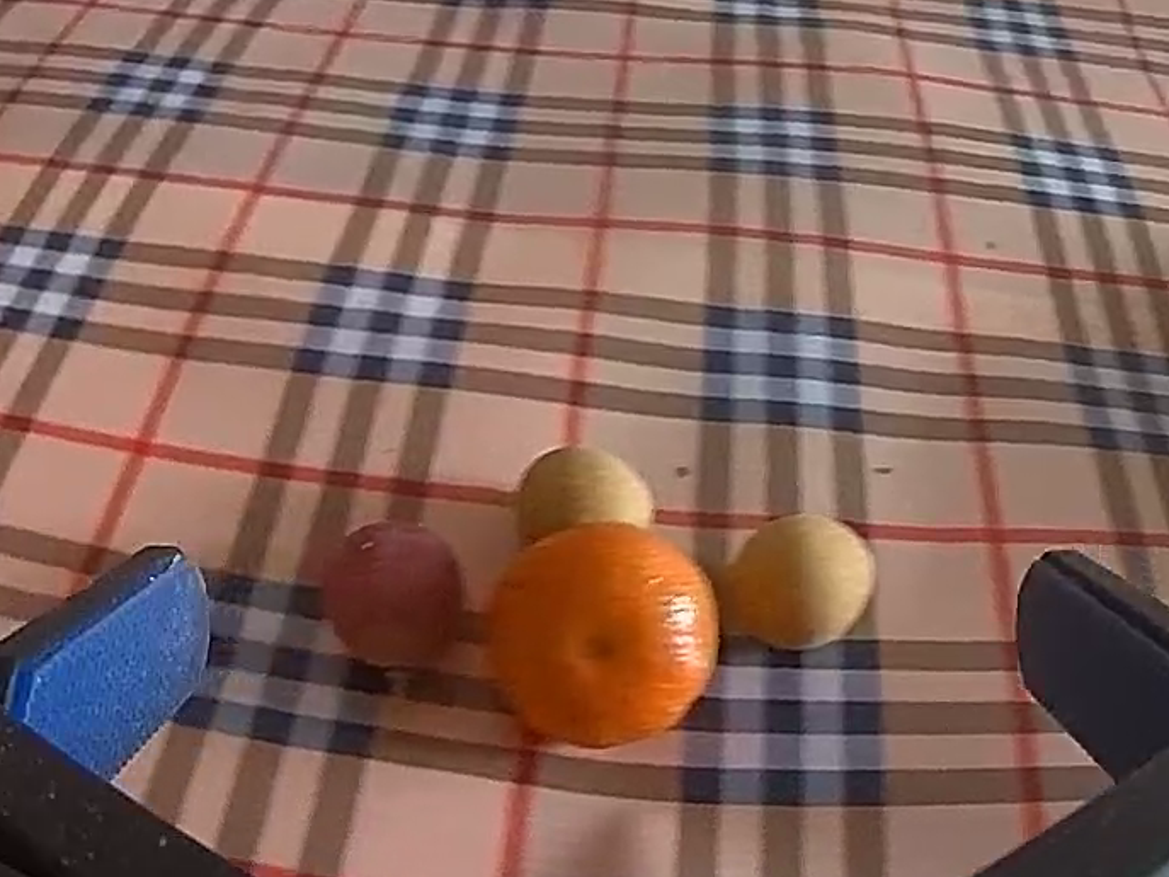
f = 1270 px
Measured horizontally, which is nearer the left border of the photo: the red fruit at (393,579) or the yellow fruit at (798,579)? the red fruit
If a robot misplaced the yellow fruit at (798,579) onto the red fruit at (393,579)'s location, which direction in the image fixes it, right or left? right
